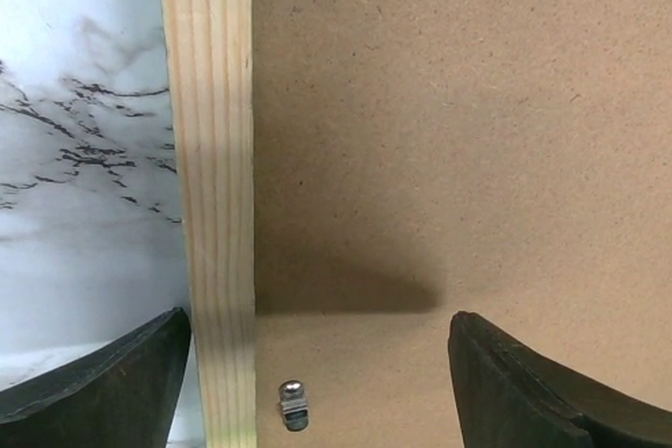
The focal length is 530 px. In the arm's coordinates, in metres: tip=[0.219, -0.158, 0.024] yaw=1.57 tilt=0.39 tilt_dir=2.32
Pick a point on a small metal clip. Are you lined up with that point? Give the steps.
Small metal clip: pixel (293, 401)
Where the gripper would land: (316, 313)
Error right in the picture ≈ -0.009 m
Error up in the picture ≈ -0.035 m
Picture right, in the arm's axes = (cos(yaw), sin(yaw)) = (cos(1.57), sin(1.57)) = (0.001, 1.000)
Picture up, in the arm's axes = (-sin(yaw), cos(yaw)) = (-1.000, 0.001)
Move = error right · picture right + error up · picture up = -0.009 · (0.001, 1.000) + (-0.035) · (-1.000, 0.001) = (0.035, -0.009) m
Goal = tip + move = (0.219, -0.158) + (0.035, -0.009) = (0.254, -0.167) m
Distance to move = √(0.035² + (-0.009)²) = 0.036 m
Lined up (within 0.02 m)? 0.036 ≥ 0.02, so no
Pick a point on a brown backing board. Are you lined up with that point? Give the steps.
Brown backing board: pixel (513, 122)
Where the gripper would land: (316, 313)
Error right in the picture ≈ 0.053 m
Error up in the picture ≈ 0.052 m
Picture right, in the arm's axes = (cos(yaw), sin(yaw)) = (cos(1.57), sin(1.57)) = (0.001, 1.000)
Picture up, in the arm's axes = (-sin(yaw), cos(yaw)) = (-1.000, 0.001)
Move = error right · picture right + error up · picture up = 0.053 · (0.001, 1.000) + 0.052 · (-1.000, 0.001) = (-0.052, 0.053) m
Goal = tip + move = (0.219, -0.158) + (-0.052, 0.053) = (0.167, -0.105) m
Distance to move = √((-0.052)² + 0.053²) = 0.074 m
Lined up (within 0.02 m)? 0.074 ≥ 0.02, so no
